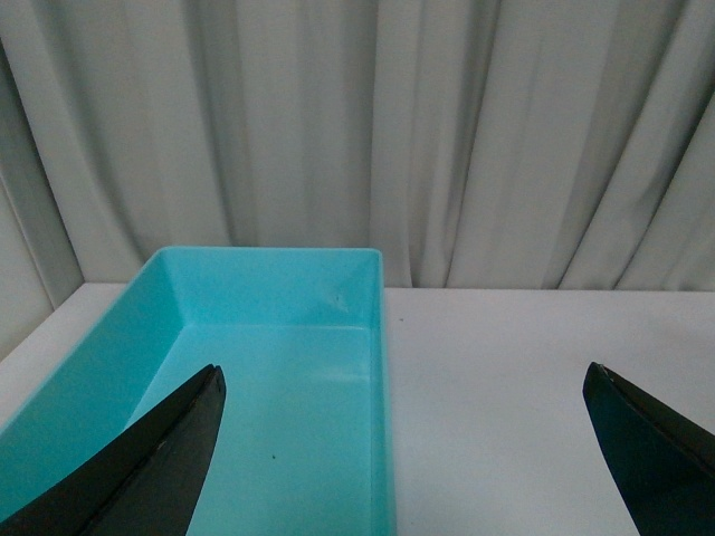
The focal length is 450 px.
Right now, the teal bin at pixel (112, 347) is 14.7 inches from the gripper tips.
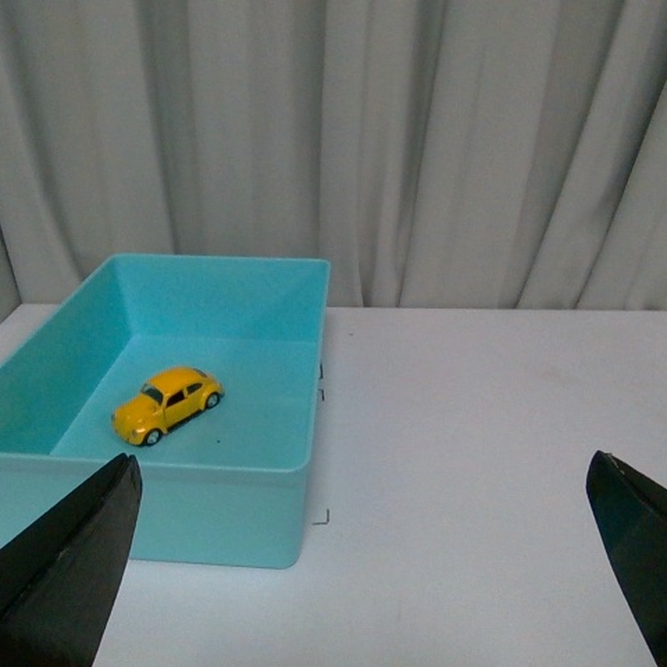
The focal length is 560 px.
Right now, the yellow beetle toy at pixel (167, 406) is 15.2 inches from the gripper tips.
